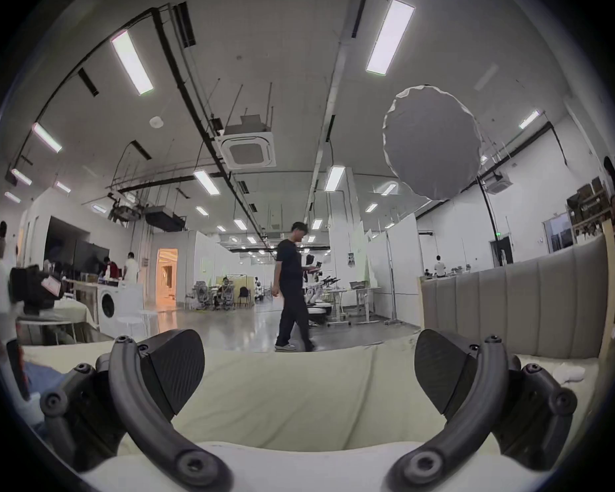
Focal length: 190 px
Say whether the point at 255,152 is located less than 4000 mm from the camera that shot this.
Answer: yes
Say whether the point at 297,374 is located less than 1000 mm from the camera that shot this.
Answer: yes
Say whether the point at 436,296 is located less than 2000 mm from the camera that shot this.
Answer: yes
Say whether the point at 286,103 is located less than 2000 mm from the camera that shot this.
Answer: no
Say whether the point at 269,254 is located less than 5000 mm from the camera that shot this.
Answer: no
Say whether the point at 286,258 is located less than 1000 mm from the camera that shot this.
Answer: no
